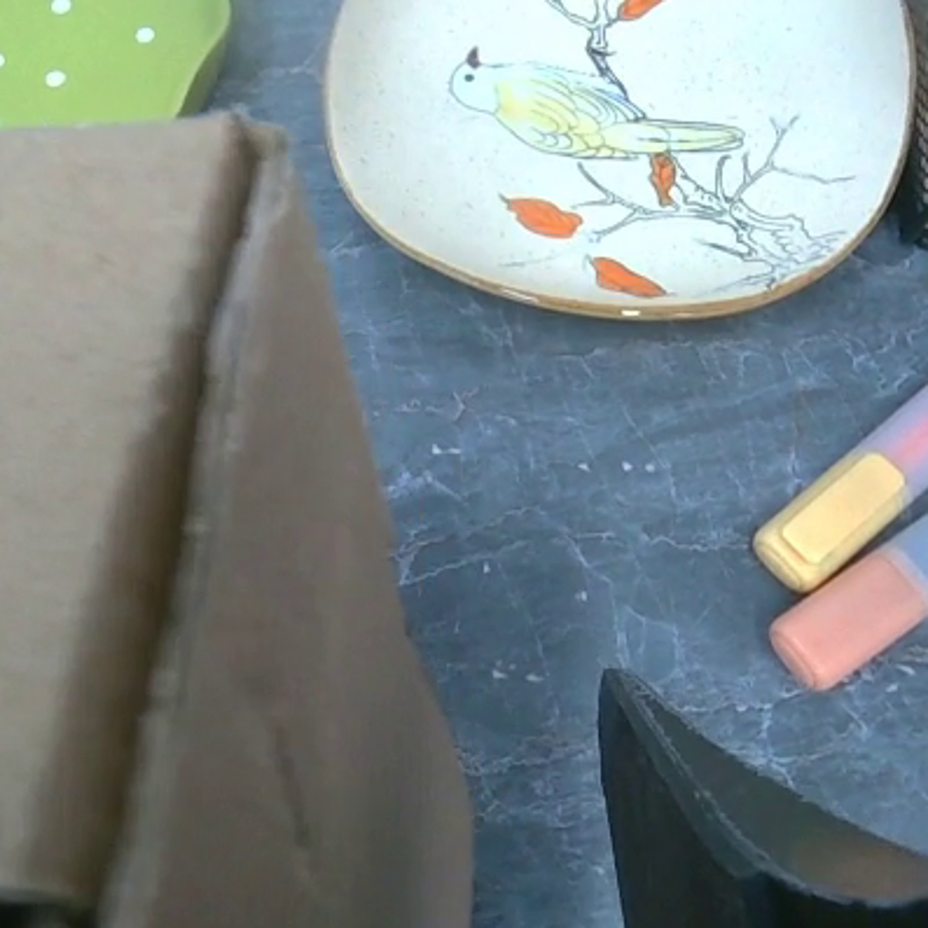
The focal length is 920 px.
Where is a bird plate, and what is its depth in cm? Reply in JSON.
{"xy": [594, 157], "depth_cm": 31.2}
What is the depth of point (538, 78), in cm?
32.3
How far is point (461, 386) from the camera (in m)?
0.298
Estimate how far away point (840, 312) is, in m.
0.301
